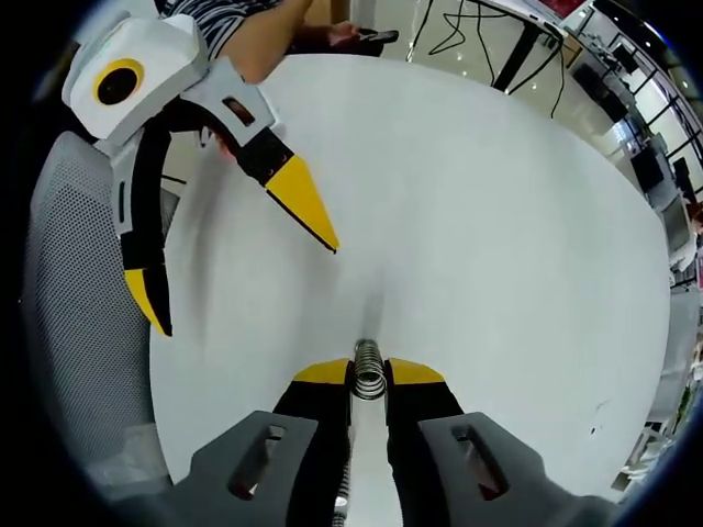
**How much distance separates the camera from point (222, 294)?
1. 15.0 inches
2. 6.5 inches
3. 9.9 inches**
2

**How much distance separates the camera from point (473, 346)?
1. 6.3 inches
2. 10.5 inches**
1

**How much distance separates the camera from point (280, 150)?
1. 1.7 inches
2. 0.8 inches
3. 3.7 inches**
3

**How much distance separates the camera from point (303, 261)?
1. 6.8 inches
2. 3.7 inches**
1

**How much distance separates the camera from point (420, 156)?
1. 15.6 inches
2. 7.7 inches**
2

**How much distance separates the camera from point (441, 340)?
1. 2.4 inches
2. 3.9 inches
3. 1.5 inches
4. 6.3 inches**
4

